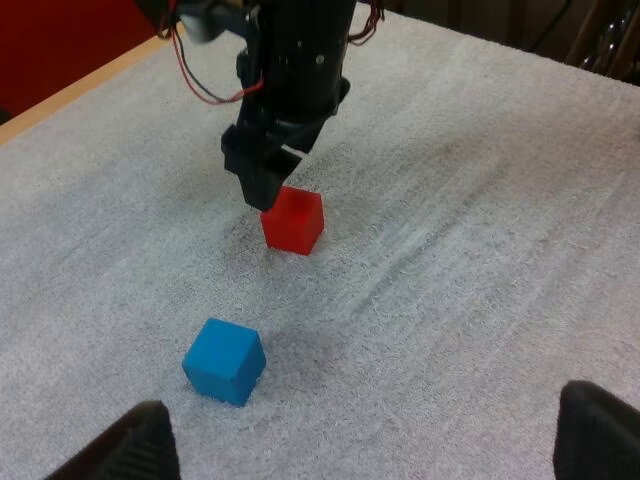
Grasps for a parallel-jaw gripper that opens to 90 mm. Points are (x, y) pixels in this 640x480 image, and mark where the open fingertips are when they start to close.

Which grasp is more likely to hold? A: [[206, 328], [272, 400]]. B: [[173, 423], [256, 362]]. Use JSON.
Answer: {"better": "A", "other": "finger_hits_object"}

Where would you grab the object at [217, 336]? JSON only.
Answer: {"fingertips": [[179, 359], [279, 384]]}

